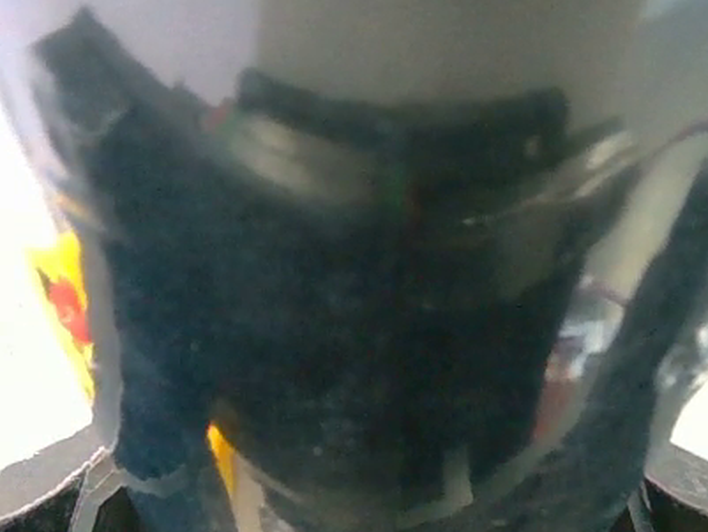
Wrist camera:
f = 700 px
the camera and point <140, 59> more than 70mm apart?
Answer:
nope
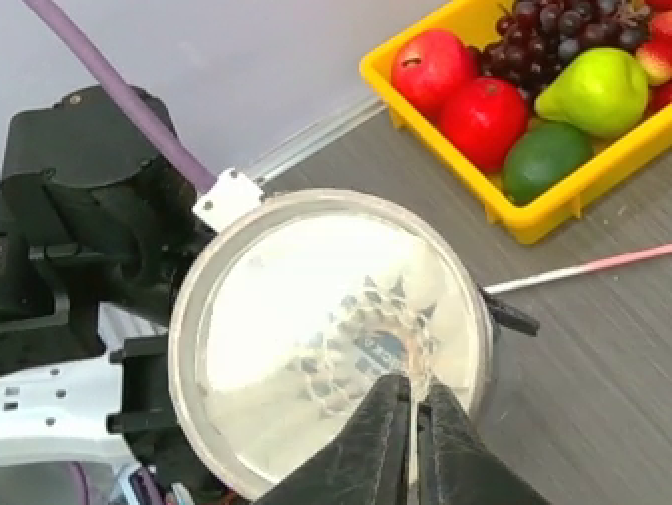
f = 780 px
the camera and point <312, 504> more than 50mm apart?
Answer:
yep
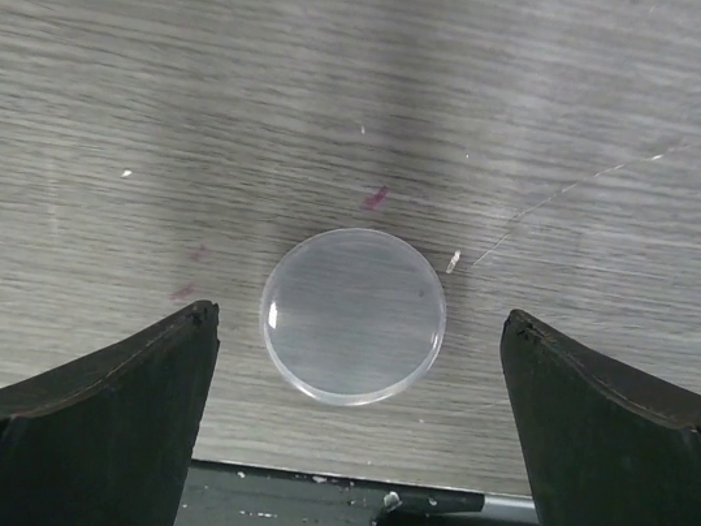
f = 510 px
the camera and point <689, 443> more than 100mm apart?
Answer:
nope
